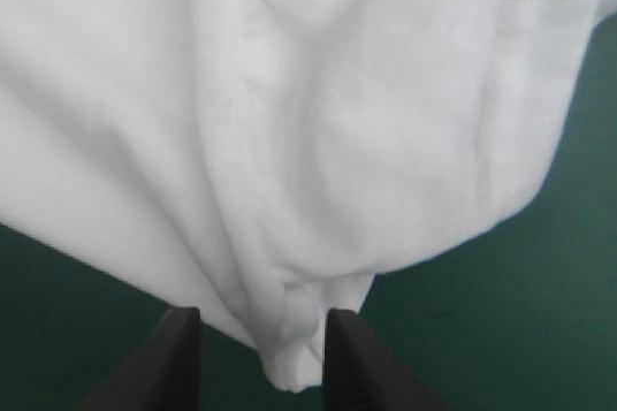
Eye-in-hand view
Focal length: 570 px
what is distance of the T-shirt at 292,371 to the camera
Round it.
18 centimetres
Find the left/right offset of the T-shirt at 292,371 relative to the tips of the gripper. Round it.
1 centimetre to the right
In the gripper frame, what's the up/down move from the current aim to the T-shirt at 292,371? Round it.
4 centimetres down
